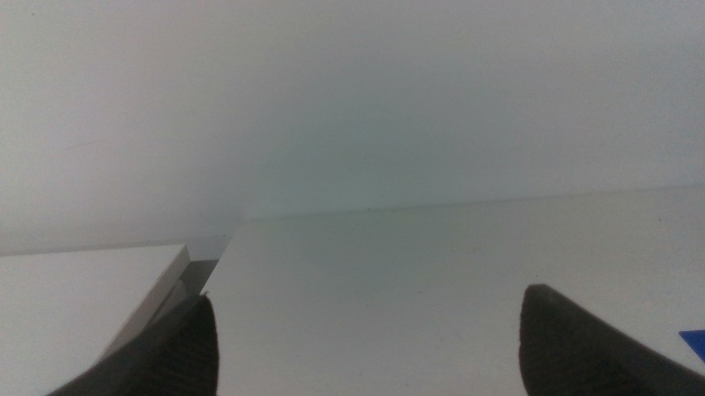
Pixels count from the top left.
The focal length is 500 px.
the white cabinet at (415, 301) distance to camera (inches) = 18
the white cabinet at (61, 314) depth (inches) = 20
